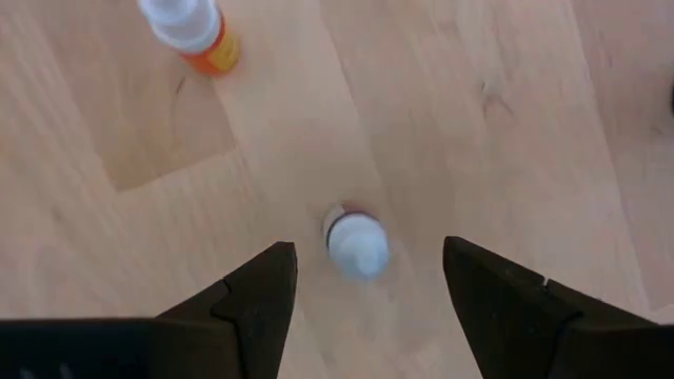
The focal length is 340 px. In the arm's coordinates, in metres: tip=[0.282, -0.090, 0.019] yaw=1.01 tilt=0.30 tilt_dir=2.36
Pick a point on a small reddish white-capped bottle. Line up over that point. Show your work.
Small reddish white-capped bottle: at (356, 244)
Where the gripper would land: (371, 248)
Error right in the picture ≈ -0.006 m
Error up in the picture ≈ 0.004 m
Picture right, in the arm's axes = (cos(yaw), sin(yaw)) = (cos(1.01), sin(1.01)) = (0.532, 0.847)
Picture up, in the arm's axes = (-sin(yaw), cos(yaw)) = (-0.847, 0.532)
Move = error right * picture right + error up * picture up = -0.006 * (0.532, 0.847) + 0.004 * (-0.847, 0.532) = (-0.007, -0.003) m
Target = tip + move = (0.282, -0.090) + (-0.007, -0.003) = (0.275, -0.093) m
Distance to move = sqrt((-0.007)^2 + (-0.003)^2) = 0.008 m
Lined up before the move (within 0.02 m)? 0.008 < 0.02, so yes
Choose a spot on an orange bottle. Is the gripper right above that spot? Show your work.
Orange bottle: at (191, 35)
Where the gripper would land: (371, 248)
Error right in the picture ≈ -0.051 m
Error up in the picture ≈ 0.060 m
Picture right, in the arm's axes = (cos(yaw), sin(yaw)) = (cos(1.01), sin(1.01)) = (0.532, 0.847)
Picture up, in the arm's axes = (-sin(yaw), cos(yaw)) = (-0.847, 0.532)
Move = error right * picture right + error up * picture up = -0.051 * (0.532, 0.847) + 0.060 * (-0.847, 0.532) = (-0.078, -0.011) m
Target = tip + move = (0.282, -0.090) + (-0.078, -0.011) = (0.204, -0.101) m
Distance to move = sqrt((-0.078)^2 + (-0.011)^2) = 0.079 m
Lined up (within 0.02 m)? 0.079 >= 0.02, so no
